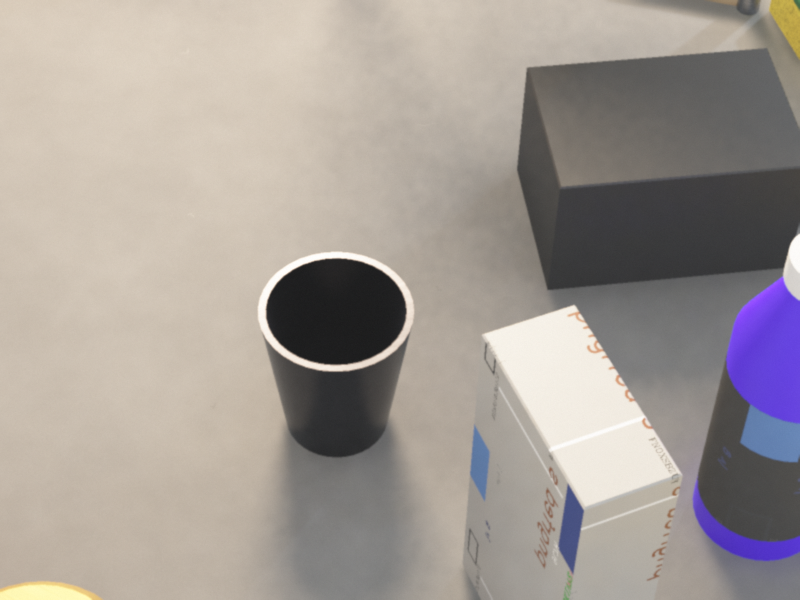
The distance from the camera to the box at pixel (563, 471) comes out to 26 inches.
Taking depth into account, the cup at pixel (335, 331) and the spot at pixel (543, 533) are 8 inches apart.
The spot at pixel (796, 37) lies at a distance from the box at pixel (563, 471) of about 18 inches.
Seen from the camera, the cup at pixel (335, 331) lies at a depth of 34 inches.
